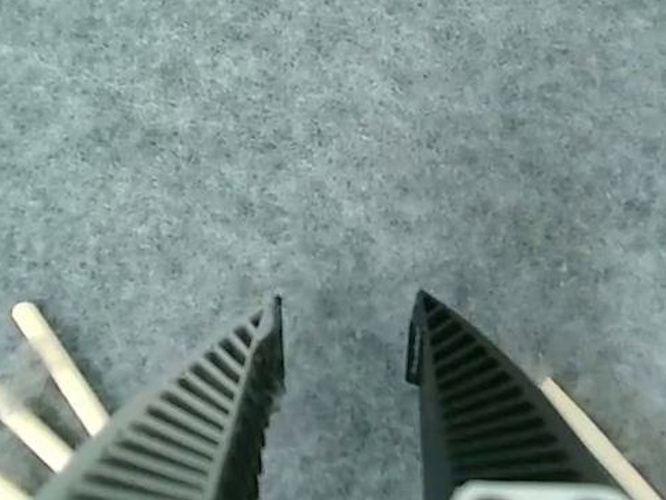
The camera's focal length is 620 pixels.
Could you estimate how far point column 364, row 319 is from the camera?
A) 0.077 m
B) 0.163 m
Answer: B) 0.163 m
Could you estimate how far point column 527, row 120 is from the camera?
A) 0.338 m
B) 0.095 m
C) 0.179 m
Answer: C) 0.179 m
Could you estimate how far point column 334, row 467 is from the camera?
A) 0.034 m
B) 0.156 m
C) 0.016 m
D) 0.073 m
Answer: B) 0.156 m
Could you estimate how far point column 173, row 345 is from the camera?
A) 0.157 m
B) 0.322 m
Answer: A) 0.157 m
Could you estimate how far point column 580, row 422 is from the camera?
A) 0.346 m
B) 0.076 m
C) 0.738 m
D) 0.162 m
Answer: D) 0.162 m
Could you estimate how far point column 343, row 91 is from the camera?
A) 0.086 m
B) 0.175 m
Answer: B) 0.175 m
